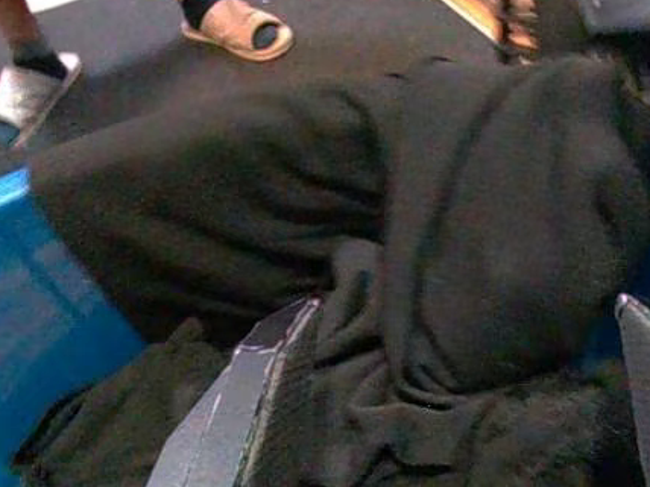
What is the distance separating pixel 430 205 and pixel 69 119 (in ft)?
3.869

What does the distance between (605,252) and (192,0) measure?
4.048 feet

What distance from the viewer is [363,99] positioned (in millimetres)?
168

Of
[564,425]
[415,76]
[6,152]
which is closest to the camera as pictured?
[564,425]

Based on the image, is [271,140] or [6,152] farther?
[6,152]

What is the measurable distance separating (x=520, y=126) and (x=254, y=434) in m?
0.100

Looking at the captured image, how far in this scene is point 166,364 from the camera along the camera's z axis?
20.9 centimetres

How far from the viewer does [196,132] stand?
6.93 inches

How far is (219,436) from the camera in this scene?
0.255 ft

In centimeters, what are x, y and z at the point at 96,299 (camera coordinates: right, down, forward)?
(-7.1, 1.8, 20.3)

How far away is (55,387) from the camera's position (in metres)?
0.210

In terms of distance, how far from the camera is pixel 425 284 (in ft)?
0.507

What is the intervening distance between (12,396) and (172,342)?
49 millimetres

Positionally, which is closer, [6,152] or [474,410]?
[474,410]

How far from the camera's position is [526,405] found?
0.140 metres

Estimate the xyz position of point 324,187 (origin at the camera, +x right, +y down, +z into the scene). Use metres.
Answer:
(0.000, -0.016, 0.178)

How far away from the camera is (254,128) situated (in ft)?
0.568
